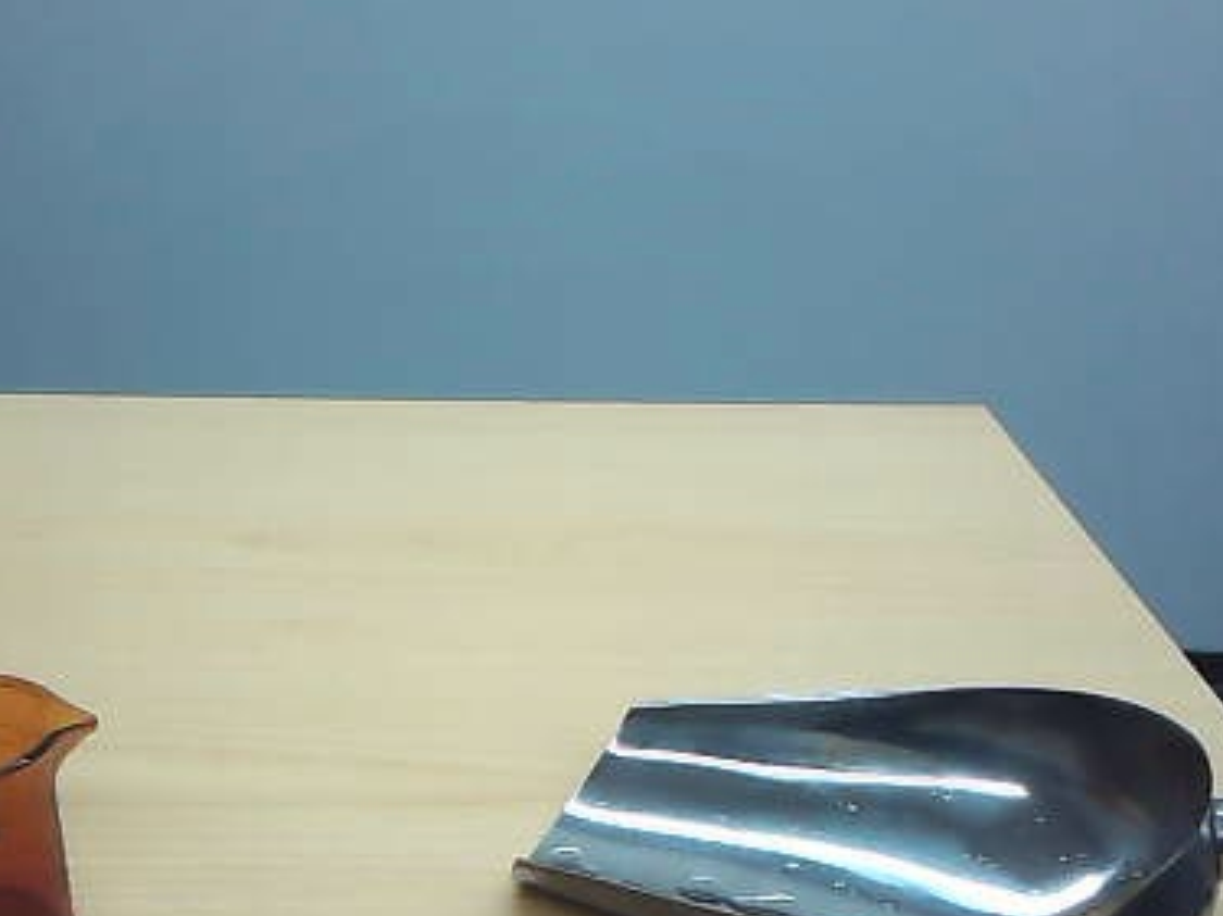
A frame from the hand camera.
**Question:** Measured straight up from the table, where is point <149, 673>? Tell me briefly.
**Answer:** Measured up from the table, point <149, 673> is at 0.0 cm.

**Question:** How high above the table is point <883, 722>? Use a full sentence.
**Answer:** Relative to the table, the height of point <883, 722> is 3.3 cm.

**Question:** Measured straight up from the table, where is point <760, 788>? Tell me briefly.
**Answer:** Point <760, 788> is 2.0 cm above the table.

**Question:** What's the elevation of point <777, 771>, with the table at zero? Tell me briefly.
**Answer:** Point <777, 771> is 2.2 cm above the table.

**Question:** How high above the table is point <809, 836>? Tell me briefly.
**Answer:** Point <809, 836> is 1.7 cm above the table.

